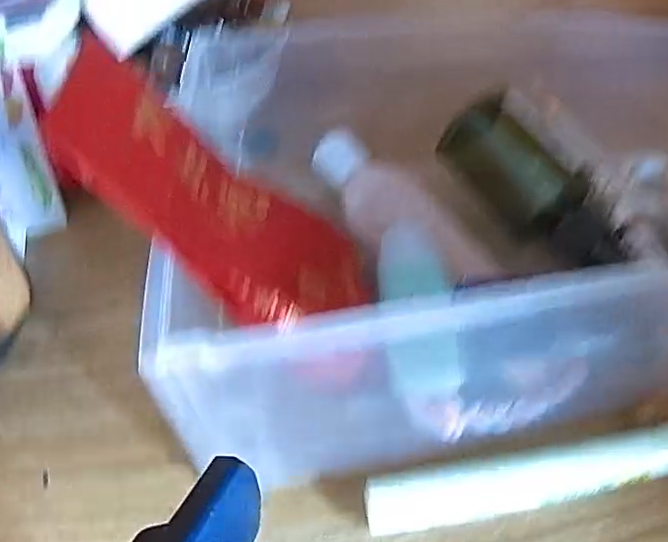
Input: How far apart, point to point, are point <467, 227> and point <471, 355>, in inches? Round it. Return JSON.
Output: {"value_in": 5}
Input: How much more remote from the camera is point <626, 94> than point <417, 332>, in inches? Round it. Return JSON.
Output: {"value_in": 6}
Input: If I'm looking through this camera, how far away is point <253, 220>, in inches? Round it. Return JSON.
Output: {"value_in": 7}
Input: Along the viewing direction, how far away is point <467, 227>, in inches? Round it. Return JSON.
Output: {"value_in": 10}
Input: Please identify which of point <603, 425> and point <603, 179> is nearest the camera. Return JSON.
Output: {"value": "point <603, 425>"}
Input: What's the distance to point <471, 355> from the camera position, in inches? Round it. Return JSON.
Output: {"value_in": 6}
